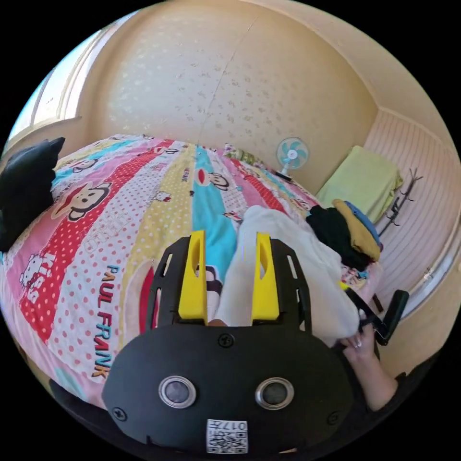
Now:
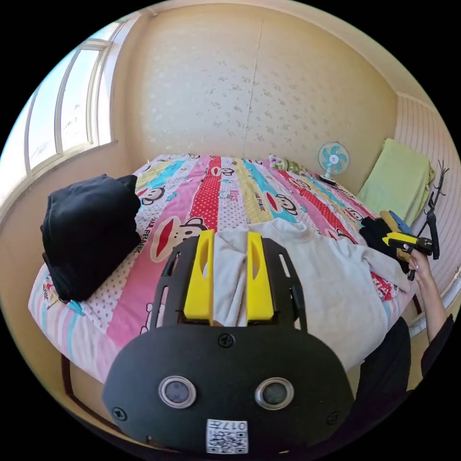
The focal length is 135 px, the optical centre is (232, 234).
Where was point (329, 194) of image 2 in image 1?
[279, 185]
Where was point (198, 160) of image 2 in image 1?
[149, 140]
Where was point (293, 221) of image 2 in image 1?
[217, 194]
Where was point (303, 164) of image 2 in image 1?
[260, 157]
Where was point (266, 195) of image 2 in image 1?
[198, 170]
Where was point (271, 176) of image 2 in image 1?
[218, 161]
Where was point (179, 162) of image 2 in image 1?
[129, 141]
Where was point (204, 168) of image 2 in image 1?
[150, 146]
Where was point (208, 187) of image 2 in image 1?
[139, 160]
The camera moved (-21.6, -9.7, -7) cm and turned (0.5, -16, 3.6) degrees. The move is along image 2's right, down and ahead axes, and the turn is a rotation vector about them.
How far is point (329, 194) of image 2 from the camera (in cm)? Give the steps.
In image 1: (279, 185)
Lens distortion: too large to triangulate
Estimated depth: about 110.3 cm
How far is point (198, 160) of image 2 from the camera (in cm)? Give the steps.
In image 1: (149, 140)
Lens distortion: too large to triangulate
Estimated depth: about 127.0 cm
